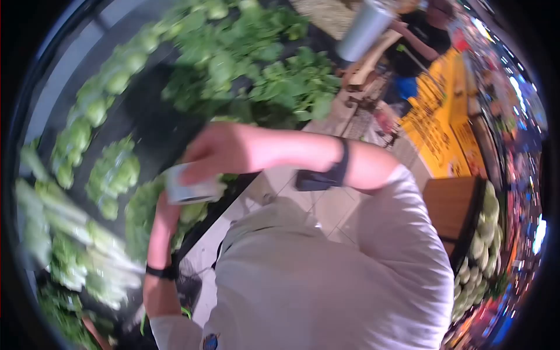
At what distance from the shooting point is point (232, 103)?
59.5cm

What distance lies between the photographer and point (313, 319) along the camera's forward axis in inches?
6.43

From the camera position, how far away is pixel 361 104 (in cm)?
121.4

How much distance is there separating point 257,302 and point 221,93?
57.4 cm

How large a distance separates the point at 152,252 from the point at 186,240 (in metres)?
0.425

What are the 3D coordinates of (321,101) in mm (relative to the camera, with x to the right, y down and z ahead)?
(185, -364, 743)

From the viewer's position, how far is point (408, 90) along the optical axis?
95.0 cm

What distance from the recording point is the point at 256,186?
56.96 inches

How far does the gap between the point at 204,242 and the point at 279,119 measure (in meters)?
1.297

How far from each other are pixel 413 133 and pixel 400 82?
65.4 centimetres

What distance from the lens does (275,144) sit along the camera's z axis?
7.90 inches

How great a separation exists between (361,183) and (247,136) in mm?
184

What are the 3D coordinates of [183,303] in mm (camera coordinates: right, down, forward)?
(-706, 891, 951)

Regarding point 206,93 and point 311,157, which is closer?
point 311,157

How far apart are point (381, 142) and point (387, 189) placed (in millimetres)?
1195

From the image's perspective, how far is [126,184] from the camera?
470mm

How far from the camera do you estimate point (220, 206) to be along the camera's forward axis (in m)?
0.716

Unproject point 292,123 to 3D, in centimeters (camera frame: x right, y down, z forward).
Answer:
(5.1, -24.9, 73.8)

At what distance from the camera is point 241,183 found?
77.9cm
